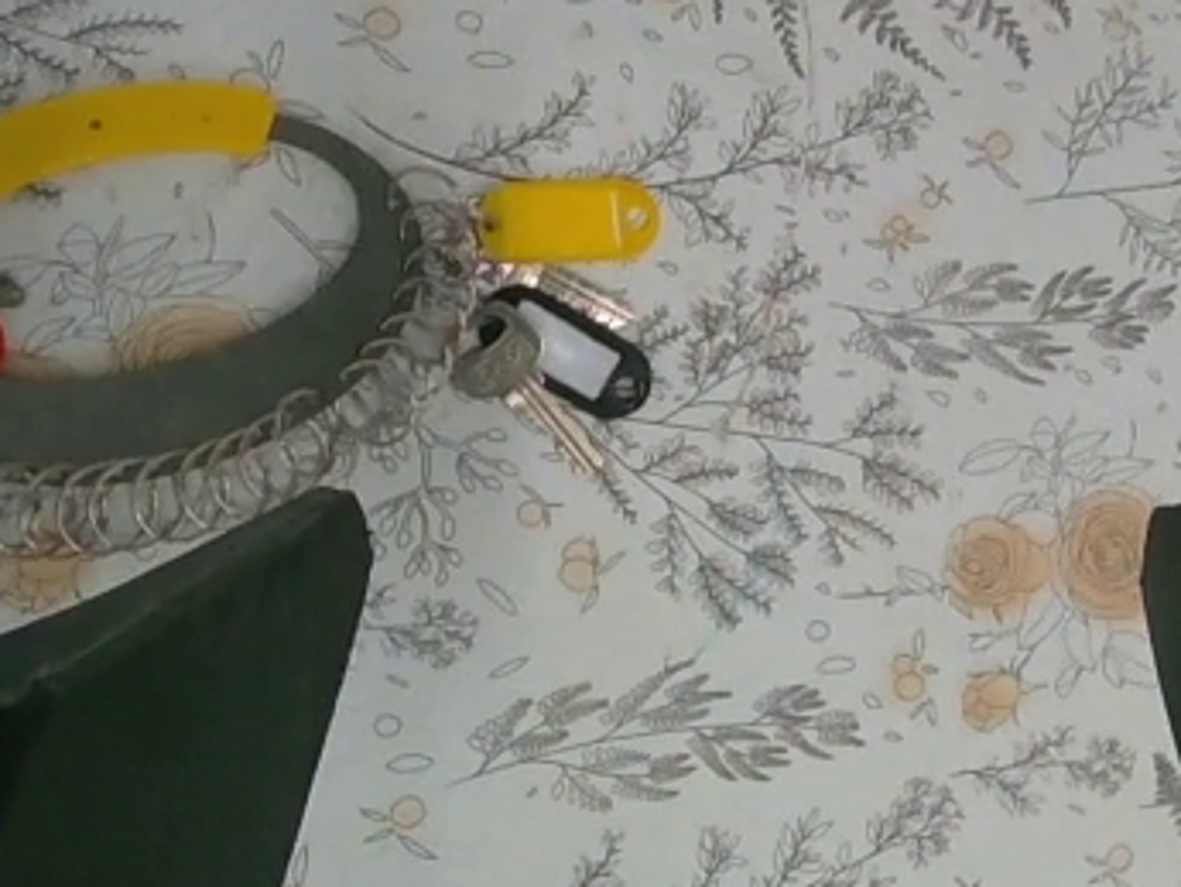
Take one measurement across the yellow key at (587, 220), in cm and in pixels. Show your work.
Actual size: about 4.7 cm
Edges: (480, 220), (658, 220)
Apparent size = 658 - 480 = 178 px
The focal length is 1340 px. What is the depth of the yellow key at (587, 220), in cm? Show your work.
Distance from the camera = focal length * actual size / apparent size = 1340 * 4.7 / 178 = 35.4 cm
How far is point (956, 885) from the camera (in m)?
0.381
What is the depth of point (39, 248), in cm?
31.7
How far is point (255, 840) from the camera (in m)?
0.119
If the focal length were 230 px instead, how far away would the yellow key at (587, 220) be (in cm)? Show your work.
Distance from the camera = focal length * actual size / apparent size = 230 * 4.7 / 178 = 6.1 cm
